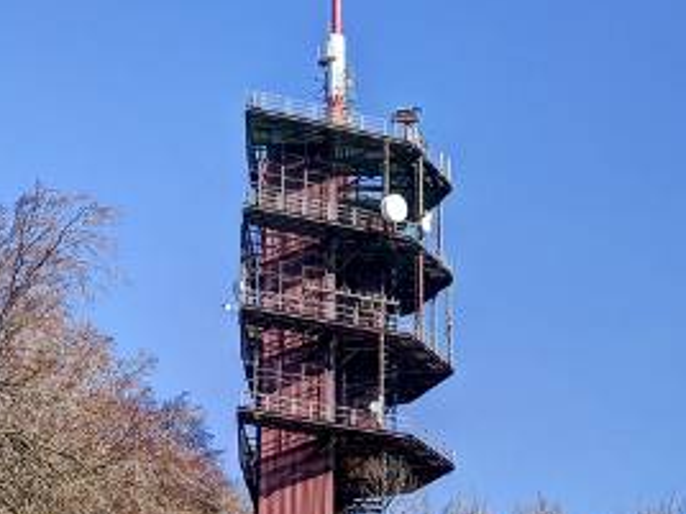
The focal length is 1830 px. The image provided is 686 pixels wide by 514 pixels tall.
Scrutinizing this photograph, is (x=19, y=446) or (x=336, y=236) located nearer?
(x=19, y=446)

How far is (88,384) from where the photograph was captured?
4933 cm

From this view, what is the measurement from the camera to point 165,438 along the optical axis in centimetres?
7567

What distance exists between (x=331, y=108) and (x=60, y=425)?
25519 mm

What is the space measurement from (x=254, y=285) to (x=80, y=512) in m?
18.5

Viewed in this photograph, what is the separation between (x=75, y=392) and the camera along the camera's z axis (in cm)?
4490

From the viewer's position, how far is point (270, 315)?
6353cm

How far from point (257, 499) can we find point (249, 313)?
21.0 feet

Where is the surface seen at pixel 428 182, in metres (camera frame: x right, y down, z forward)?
(3.19, -2.80, 69.82)

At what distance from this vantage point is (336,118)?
66258 millimetres

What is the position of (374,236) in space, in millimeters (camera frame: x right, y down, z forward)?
(1103, -723, 65052)

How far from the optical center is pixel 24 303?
141 feet

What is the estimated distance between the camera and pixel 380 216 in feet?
216

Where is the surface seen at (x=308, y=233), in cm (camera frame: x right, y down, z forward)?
(-122, -81, 6505)

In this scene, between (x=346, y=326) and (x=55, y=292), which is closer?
(x=55, y=292)

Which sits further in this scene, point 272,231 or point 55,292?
point 272,231

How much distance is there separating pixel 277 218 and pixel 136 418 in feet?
32.8

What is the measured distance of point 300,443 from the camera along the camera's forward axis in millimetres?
63591

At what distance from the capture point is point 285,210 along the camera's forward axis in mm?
64767

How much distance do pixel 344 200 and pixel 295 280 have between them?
11.7 ft

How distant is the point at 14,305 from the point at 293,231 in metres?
23.1
